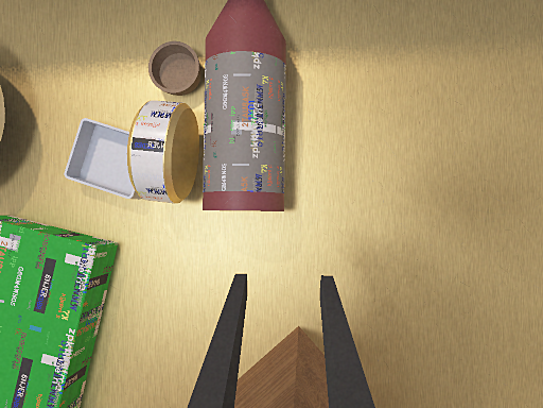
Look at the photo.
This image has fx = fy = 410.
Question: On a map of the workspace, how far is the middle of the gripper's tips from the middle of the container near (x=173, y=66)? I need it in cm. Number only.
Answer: 19.5

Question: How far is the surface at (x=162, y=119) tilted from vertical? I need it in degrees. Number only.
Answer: 61

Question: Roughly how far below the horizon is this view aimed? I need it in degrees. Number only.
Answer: 85

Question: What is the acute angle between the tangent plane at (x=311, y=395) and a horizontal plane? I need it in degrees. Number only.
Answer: 90

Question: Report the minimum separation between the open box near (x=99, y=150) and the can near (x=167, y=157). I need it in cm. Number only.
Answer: 0.6

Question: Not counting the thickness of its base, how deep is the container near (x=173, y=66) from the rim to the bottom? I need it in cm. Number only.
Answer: 1.5

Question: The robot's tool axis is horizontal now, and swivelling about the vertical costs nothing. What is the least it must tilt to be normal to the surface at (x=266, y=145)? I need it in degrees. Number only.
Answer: 51

